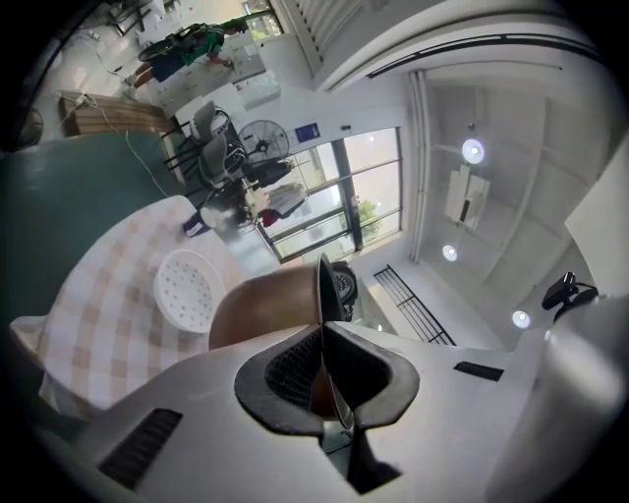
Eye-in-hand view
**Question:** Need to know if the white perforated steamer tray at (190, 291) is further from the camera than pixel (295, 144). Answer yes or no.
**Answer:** No.

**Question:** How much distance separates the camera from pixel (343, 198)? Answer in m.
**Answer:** 3.807 meters.

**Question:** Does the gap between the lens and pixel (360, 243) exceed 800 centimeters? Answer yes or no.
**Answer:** No.

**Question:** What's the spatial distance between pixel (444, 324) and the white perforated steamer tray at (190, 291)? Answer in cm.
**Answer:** 591.7 centimeters.

